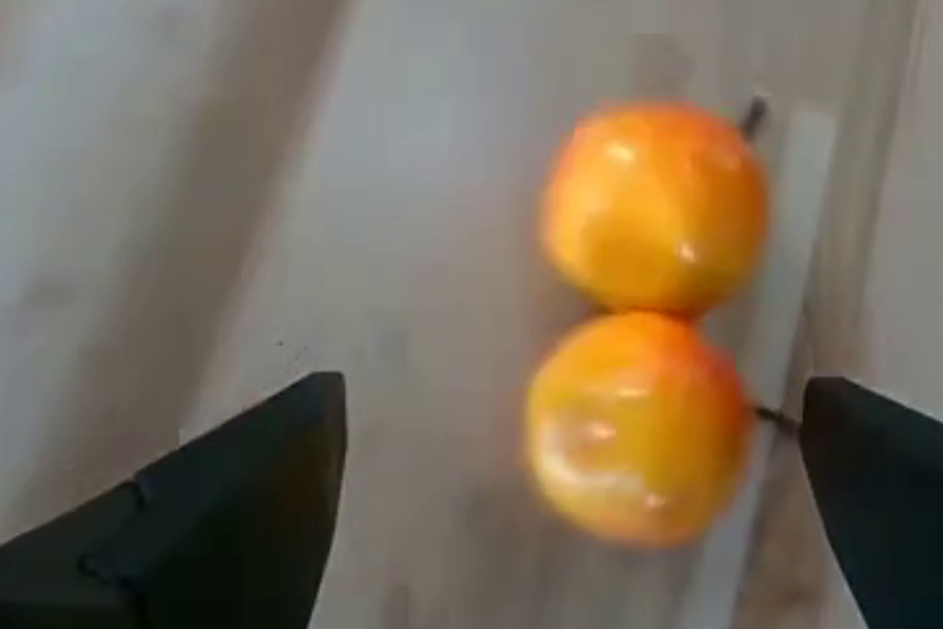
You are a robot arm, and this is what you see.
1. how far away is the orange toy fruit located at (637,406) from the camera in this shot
10.8 cm
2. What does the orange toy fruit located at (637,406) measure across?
2.9 cm
